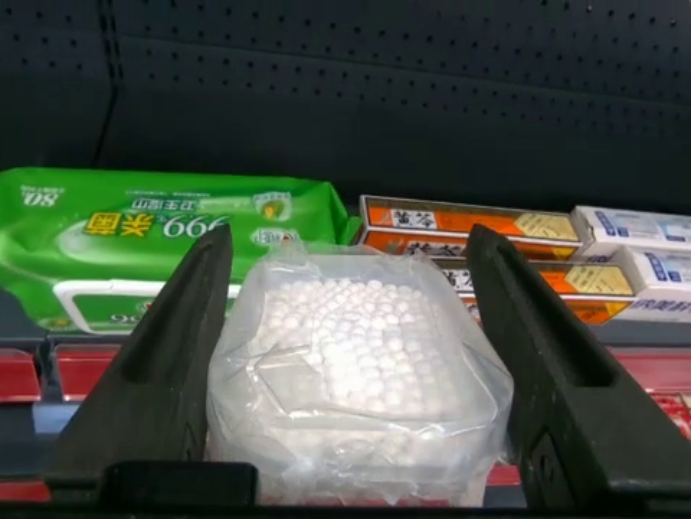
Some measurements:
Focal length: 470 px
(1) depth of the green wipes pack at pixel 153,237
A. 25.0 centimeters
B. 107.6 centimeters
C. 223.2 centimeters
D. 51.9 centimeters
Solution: A
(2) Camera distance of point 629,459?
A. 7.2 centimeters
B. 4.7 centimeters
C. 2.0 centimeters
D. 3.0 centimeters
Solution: A
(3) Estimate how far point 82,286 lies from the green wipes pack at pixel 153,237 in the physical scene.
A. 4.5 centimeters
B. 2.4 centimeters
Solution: A
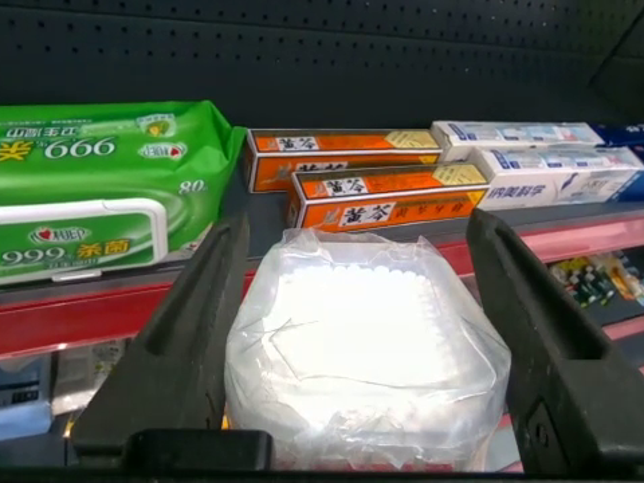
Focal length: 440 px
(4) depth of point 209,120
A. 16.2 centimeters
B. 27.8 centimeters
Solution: B
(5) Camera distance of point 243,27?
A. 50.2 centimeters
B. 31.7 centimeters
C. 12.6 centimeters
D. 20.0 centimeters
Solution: A
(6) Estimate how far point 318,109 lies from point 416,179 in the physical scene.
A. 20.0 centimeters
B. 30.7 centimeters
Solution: A
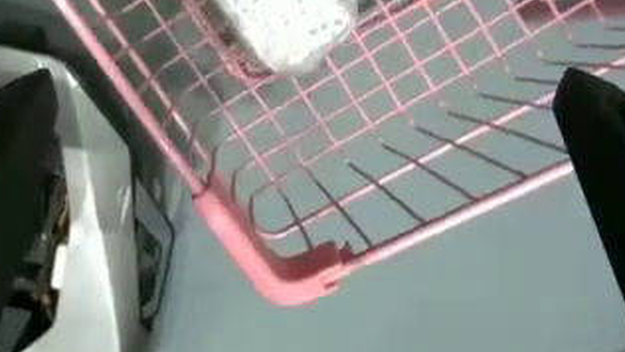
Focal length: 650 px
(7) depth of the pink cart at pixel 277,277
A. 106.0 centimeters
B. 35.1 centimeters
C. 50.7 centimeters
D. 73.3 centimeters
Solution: B
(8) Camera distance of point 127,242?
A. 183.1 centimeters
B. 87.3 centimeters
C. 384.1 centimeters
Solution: B
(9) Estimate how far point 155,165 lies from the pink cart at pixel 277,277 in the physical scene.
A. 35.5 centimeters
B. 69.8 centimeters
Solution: B
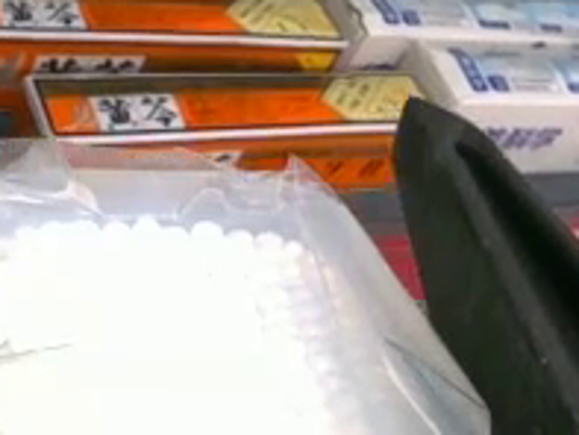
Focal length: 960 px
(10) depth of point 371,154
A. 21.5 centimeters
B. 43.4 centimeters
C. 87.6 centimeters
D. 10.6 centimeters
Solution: B
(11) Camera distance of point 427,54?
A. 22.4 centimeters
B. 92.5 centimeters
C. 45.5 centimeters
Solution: C
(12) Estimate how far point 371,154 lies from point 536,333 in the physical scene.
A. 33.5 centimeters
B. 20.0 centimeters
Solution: A
